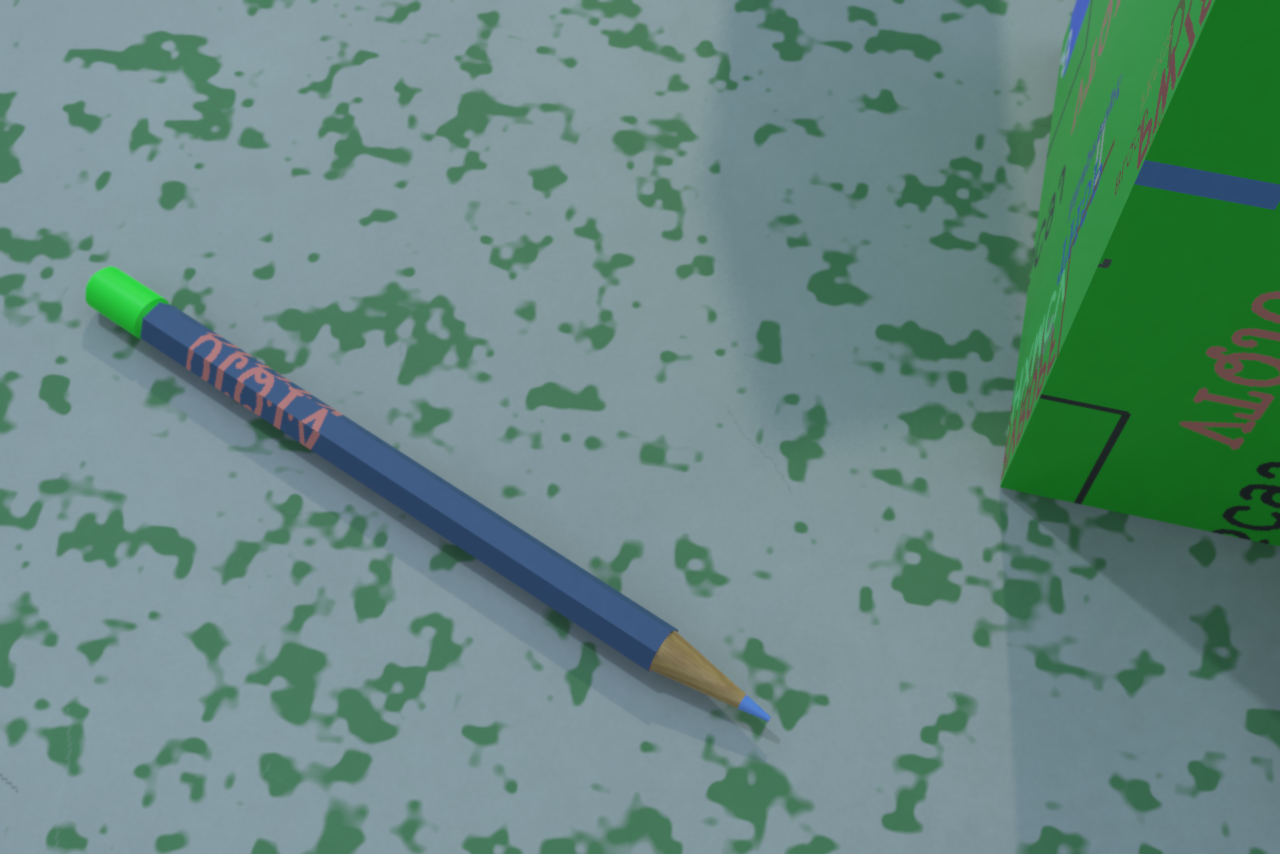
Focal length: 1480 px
The distance between the lens and the pencil at <413, 488> is 22.7 cm.
Between point <1204, 14> and point <714, 193>, the more distant from the lens is point <714, 193>.
Measured from the camera, point <1195, 247> is 17.6 cm away.
Comparing point <1099, 333> with point <570, 12>, the nearer to the camera is point <1099, 333>.
The 3D distance between point <1204, 14> and the pencil at <413, 488> comes to 13.0 cm.
Point <1052, 129> is at a depth of 26.8 cm.
